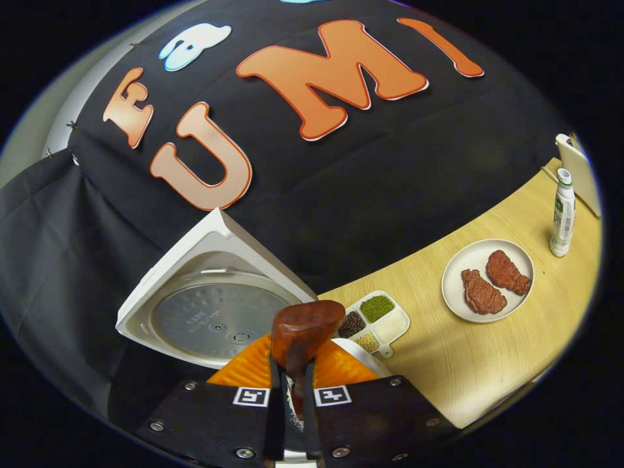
[request] When you look at this picture and think about how far things are from the camera, which would you say is nearer, point [293, 372] or point [227, 196]? Tell me briefly.
[reply] Point [293, 372].
[request] Report the depth value at point [413, 179]. I need it in cm. Tell me briefly.
[reply] 49.7 cm.
[request] What's the camera's distance to point [183, 207] (cm)? Tell me briefly.
[reply] It's roughly 53.3 cm from the lens.
[request] What depth does the camera see point [270, 287] at (cm)? Tell me briefly.
[reply] 16.4 cm.
